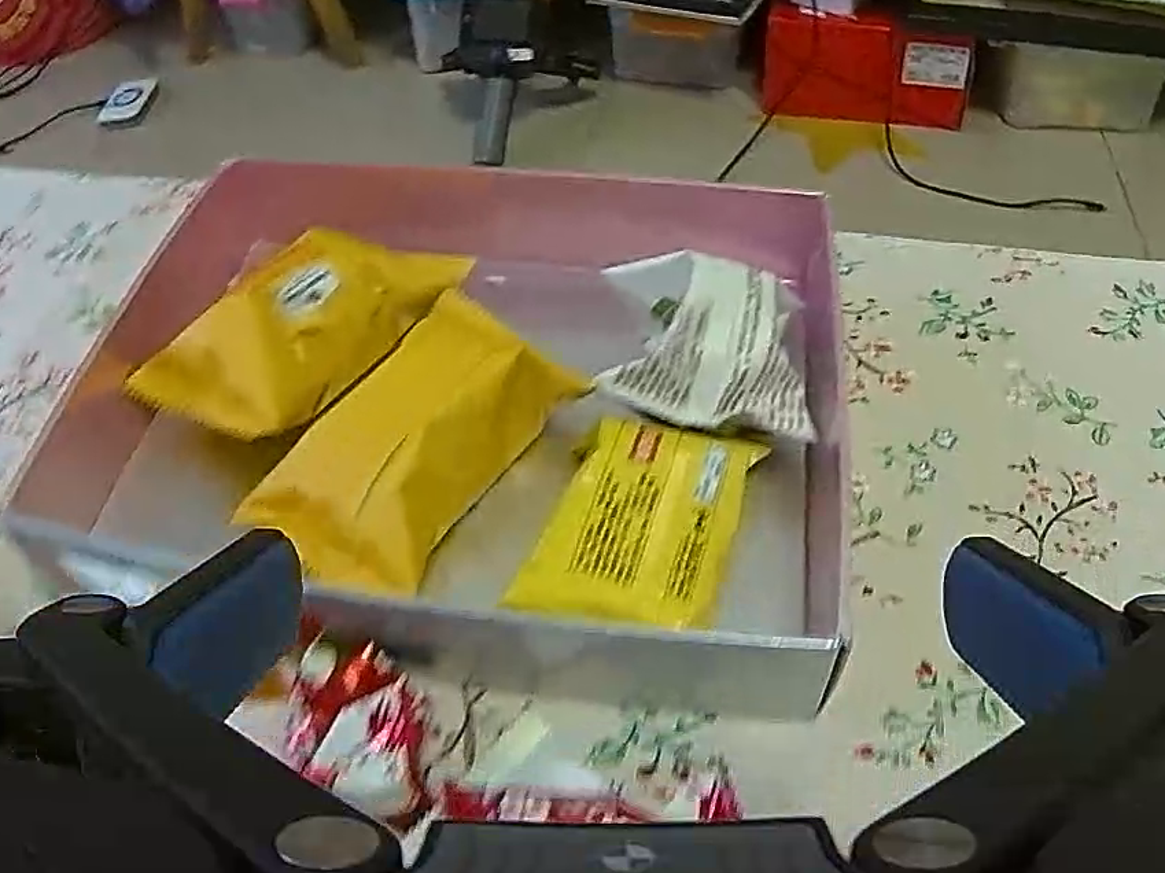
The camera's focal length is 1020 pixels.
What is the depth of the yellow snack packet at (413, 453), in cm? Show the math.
True size ≈ 5.1 cm
Endpoints: (346, 396), (473, 504)
Apparent size = sqrt((473 - 346)^2 + (504 - 396)^2) = 167 px
Distance = focal length * true size / apparent size = 1020 * 5.1 / 167 = 31.1 cm
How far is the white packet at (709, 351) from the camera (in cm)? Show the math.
True size ≈ 5.7 cm
Endpoints: (700, 430), (721, 259)
Apparent size = sqrt((721 - 700)^2 + (430 - 259)^2) = 172 px
Distance = focal length * true size / apparent size = 1020 * 5.7 / 172 = 33.8 cm
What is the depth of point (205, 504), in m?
0.320
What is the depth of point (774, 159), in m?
1.028
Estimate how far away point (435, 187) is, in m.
0.394
